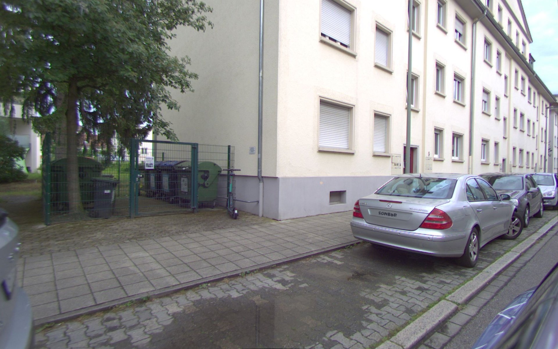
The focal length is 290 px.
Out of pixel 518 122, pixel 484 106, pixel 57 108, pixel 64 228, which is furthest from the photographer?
pixel 518 122

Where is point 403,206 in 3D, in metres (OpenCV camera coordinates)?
(1.97, 0.52, 4.43)

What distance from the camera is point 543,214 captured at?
9.53 m

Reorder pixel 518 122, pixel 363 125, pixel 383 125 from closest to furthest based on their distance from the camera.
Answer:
pixel 363 125 → pixel 383 125 → pixel 518 122

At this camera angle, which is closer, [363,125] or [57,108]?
[363,125]

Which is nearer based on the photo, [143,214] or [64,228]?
[64,228]

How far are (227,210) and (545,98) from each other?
41540 millimetres

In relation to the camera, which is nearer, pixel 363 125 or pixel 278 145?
pixel 278 145

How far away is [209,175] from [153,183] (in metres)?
3.68

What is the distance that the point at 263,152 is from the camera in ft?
25.7

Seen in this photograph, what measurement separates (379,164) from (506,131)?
60.7ft

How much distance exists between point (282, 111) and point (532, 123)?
33.3 metres

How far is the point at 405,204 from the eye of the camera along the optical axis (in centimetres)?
440

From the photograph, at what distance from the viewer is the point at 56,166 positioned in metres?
7.38

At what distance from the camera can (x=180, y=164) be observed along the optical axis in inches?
362

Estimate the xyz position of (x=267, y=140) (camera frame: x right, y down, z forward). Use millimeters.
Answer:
(-202, -790, 7709)

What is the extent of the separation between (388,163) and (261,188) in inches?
223

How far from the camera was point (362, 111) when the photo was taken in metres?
9.79

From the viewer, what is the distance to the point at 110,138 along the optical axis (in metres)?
18.3

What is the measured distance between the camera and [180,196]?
29.9 feet

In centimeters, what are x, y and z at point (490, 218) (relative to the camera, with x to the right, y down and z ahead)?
(375, 80, 503)

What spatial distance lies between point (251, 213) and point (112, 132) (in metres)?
14.4

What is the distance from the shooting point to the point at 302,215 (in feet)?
25.9
